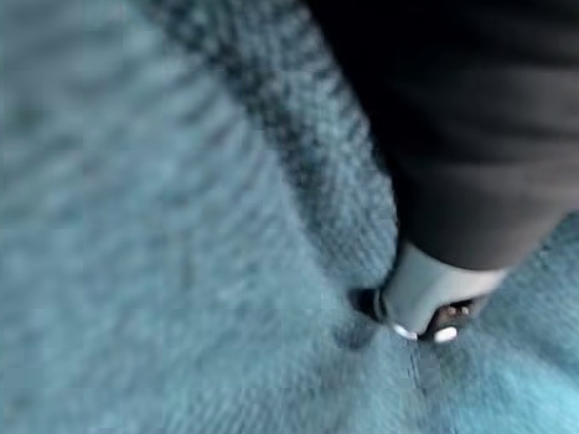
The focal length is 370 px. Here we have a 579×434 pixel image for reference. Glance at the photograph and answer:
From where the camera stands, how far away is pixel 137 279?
74 millimetres

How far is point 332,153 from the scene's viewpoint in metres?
0.073

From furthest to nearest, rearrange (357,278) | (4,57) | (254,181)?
(357,278) → (254,181) → (4,57)

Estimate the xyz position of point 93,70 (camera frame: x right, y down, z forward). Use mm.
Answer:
(-23, -18, 48)

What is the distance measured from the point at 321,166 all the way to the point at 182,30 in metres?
0.033

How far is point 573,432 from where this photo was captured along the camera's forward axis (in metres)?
0.093

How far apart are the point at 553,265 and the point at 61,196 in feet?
0.384

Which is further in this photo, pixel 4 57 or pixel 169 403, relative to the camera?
pixel 169 403

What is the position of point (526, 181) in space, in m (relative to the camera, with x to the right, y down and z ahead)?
(0.043, -0.006, 0.064)

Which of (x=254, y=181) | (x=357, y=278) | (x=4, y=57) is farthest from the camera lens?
(x=357, y=278)

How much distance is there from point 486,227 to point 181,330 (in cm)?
6.7

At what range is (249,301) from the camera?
0.077 m

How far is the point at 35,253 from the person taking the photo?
59 mm

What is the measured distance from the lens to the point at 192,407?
84 millimetres

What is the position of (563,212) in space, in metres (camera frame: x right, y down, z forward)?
(0.053, -0.001, 0.068)

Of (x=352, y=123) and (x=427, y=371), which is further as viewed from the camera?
(x=427, y=371)

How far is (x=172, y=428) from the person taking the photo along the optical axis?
82 millimetres

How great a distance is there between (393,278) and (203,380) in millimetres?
50

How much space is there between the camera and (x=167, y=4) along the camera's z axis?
0.167 feet

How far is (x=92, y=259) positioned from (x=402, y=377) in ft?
0.256

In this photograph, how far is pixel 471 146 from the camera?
0.213 feet

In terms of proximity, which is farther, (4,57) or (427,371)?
(427,371)

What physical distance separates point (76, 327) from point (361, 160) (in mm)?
60
